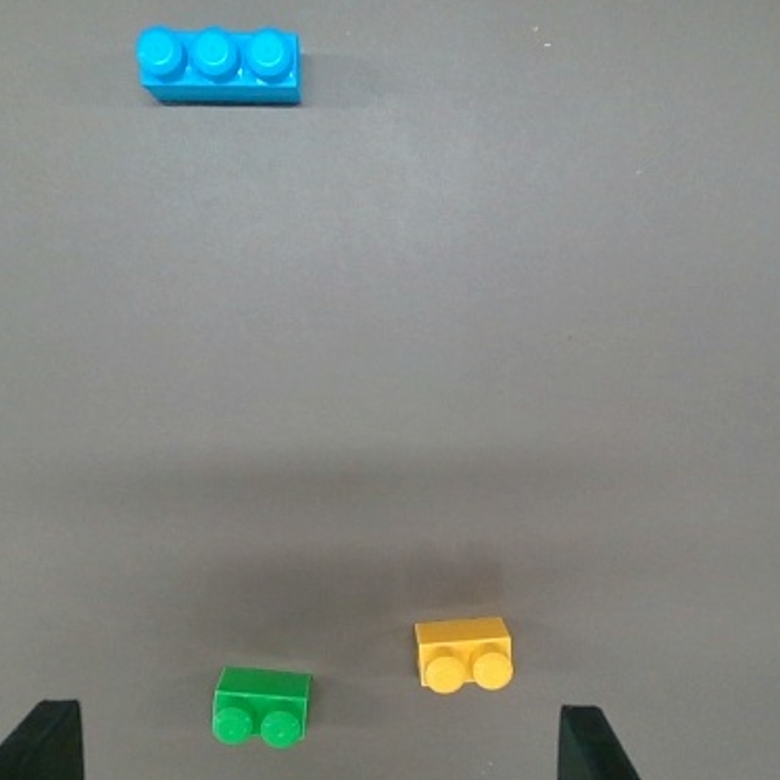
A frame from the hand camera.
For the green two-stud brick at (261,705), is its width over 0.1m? No.
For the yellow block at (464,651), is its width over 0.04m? Yes.
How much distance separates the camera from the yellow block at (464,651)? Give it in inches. Looks like 21.3in.
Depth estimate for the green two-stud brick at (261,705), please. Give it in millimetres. Estimated at 539mm.
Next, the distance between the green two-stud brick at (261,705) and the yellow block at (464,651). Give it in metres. Estimated: 0.140m.
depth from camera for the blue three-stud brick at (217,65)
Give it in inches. That's 18.6in.
